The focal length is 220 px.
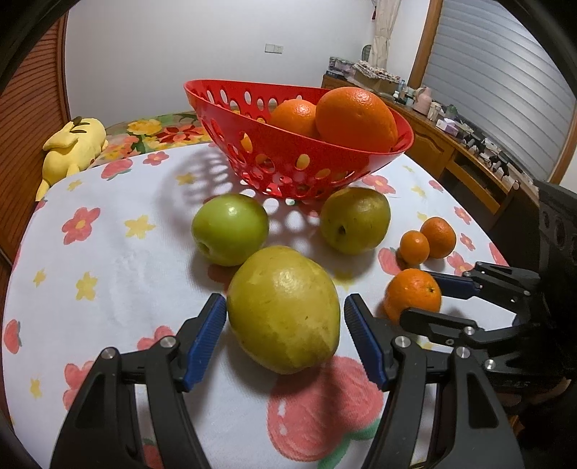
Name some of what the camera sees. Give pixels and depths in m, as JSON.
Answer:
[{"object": "pear", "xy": [283, 308], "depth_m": 0.091}]

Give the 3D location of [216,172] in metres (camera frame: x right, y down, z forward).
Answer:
(-0.080, -0.077, 0.237)

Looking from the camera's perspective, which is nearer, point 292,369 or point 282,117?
point 292,369

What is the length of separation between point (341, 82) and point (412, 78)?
668mm

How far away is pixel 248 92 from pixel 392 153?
0.739 ft

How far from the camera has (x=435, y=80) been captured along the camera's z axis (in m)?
1.183

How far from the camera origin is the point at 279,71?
63.98 inches

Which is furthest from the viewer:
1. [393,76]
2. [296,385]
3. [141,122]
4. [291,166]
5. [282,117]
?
[393,76]

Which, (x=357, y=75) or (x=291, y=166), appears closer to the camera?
(x=291, y=166)

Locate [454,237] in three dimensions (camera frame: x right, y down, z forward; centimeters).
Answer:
(17.9, -0.2, 18.7)

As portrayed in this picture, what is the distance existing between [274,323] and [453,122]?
5.522ft

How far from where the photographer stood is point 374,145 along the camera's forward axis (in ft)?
0.601

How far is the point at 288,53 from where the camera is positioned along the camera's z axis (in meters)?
1.500

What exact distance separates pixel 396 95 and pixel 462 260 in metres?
1.796

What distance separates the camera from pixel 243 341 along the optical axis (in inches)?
3.75

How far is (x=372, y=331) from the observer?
7.9 centimetres

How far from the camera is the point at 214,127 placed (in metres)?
0.146

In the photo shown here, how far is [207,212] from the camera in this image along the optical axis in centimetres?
13.1
